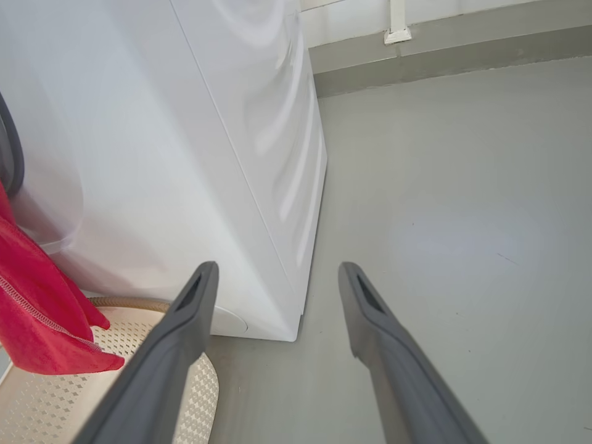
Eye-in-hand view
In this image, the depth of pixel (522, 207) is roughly 19.0 in.
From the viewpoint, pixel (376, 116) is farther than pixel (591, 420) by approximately 18.2 in.
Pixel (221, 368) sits 16.1 in from the camera.
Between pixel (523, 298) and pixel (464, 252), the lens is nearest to pixel (523, 298).
